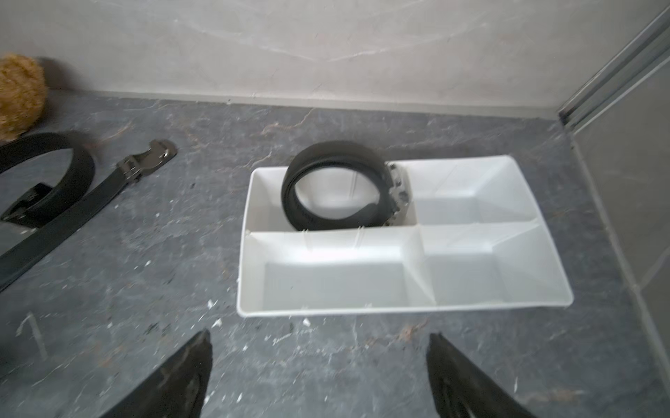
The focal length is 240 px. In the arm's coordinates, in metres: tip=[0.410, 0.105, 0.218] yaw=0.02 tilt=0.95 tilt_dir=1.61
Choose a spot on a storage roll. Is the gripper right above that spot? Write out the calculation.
Storage roll: at (304, 171)
Going straight down, the gripper lands at: (332, 342)
Gap right in the image ≈ -0.028 m
Gap up in the image ≈ 0.152 m
Image right, in the arm's axes = (cos(yaw), sin(yaw)) = (cos(0.02), sin(0.02)) = (1.000, 0.020)
Image up, in the arm's axes = (-sin(yaw), cos(yaw)) = (-0.020, 1.000)
Move = gap right × image right + gap up × image up = -0.028 × (1.000, 0.020) + 0.152 × (-0.020, 1.000) = (-0.031, 0.151) m
New position = tip + move = (0.410, 0.105) + (-0.031, 0.151) = (0.379, 0.256) m
Length of the move = √((-0.031)² + 0.151²) = 0.154 m
Lined up (within 0.02 m)? 0.154 ≥ 0.02, so no
